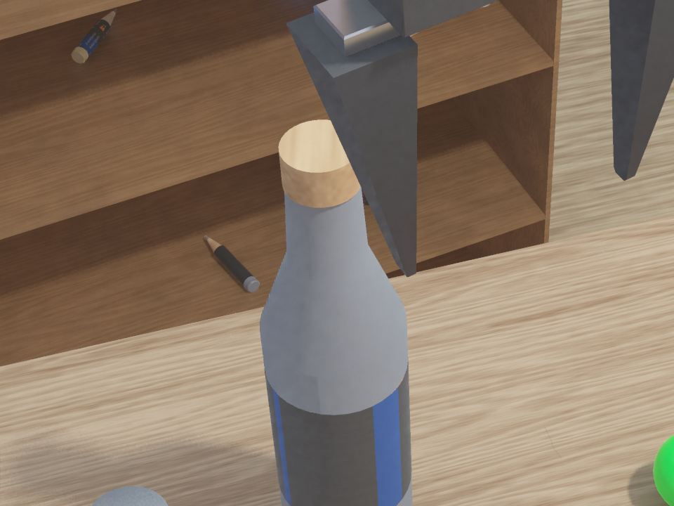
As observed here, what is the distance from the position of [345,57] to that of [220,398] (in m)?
0.45

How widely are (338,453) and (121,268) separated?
3.325 ft

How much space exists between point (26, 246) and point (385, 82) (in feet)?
4.40

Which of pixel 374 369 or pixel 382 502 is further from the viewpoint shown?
pixel 382 502

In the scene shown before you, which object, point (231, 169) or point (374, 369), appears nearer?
point (374, 369)

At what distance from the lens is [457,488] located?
743 millimetres

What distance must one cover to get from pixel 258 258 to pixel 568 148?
589mm

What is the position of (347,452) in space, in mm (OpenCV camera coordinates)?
(4, 82, 646)

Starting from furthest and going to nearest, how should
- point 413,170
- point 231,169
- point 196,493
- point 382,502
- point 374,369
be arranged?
point 231,169
point 196,493
point 382,502
point 374,369
point 413,170

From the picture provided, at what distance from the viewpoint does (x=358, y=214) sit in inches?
23.03

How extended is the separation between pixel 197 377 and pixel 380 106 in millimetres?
446

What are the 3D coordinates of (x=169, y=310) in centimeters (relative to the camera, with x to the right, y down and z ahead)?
(-17.0, 5.9, 158.4)

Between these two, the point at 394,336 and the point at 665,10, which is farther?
the point at 394,336

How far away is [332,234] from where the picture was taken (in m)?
0.58

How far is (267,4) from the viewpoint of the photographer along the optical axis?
63.42 inches

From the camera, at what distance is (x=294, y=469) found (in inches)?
26.20

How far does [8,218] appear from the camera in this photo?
1394 mm

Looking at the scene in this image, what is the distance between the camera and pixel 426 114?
1790 millimetres

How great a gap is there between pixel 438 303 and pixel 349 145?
445mm

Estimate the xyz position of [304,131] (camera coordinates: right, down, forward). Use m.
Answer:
(-0.012, -0.045, 0.577)

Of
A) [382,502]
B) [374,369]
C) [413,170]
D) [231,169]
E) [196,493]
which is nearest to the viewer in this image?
[413,170]

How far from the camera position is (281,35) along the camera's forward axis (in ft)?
5.15

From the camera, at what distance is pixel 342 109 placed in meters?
0.37
